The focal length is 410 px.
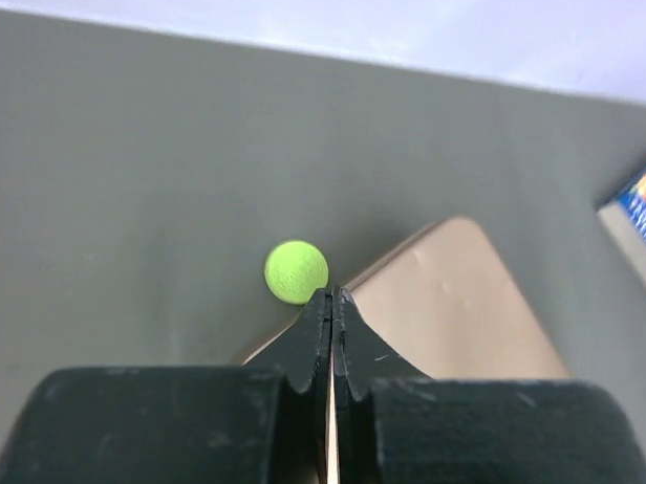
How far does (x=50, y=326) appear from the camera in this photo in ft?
0.761

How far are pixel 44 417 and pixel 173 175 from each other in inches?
10.40

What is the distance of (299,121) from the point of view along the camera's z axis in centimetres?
32.2

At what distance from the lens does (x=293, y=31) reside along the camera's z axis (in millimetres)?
322

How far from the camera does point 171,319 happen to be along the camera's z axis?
25.4 cm

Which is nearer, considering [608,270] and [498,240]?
[498,240]

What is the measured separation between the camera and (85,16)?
0.929ft

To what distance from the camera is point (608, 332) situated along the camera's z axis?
0.379 m

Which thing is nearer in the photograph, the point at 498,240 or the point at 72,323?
the point at 72,323

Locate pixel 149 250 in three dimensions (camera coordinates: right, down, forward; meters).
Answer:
(-0.110, 0.006, 0.260)

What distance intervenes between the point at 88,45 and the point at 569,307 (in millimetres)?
443

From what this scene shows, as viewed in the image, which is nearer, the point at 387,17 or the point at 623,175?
the point at 387,17

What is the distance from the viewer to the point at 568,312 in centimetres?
36.8

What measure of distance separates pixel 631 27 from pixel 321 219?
0.337m

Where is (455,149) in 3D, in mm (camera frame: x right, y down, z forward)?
(121, -84, 371)

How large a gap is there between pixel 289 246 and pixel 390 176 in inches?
4.32

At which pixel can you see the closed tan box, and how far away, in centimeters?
[450, 298], 24.2 centimeters

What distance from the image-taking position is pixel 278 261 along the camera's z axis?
283 mm
